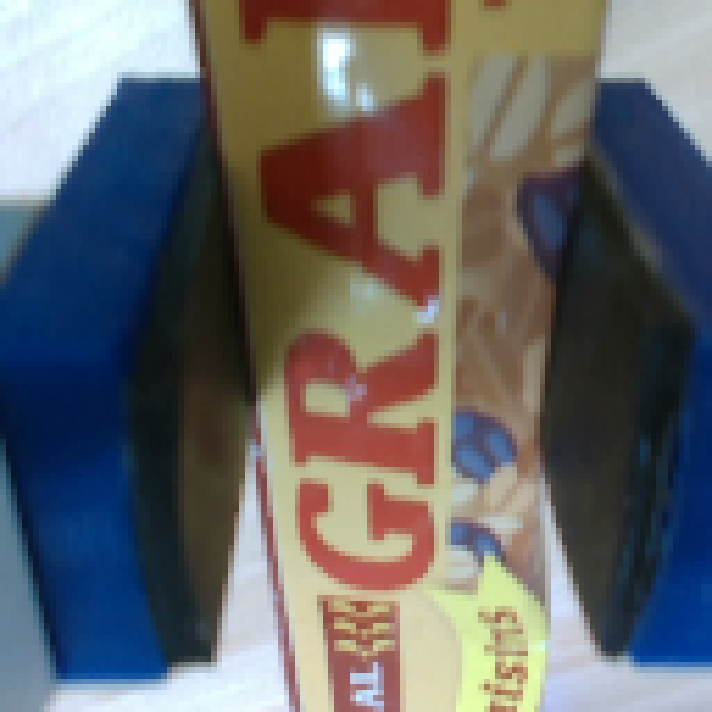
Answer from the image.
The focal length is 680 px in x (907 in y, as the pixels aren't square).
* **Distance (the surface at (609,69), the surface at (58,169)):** 155 mm
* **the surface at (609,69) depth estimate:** 196 mm
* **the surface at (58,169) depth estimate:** 191 mm
